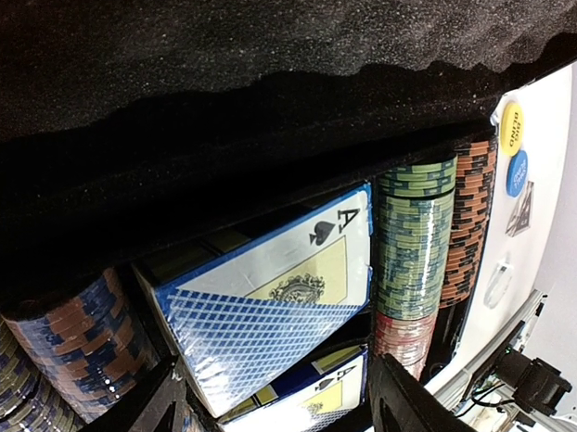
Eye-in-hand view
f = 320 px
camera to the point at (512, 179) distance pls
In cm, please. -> 26cm
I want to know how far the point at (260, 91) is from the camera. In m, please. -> 0.07m
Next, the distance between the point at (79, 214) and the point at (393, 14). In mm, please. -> 89mm
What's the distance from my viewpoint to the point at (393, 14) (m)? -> 0.06m
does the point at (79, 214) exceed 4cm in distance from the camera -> yes
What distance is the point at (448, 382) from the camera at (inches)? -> 15in
